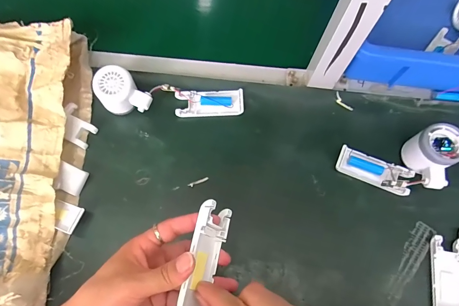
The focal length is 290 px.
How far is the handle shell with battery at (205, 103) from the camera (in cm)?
45.9
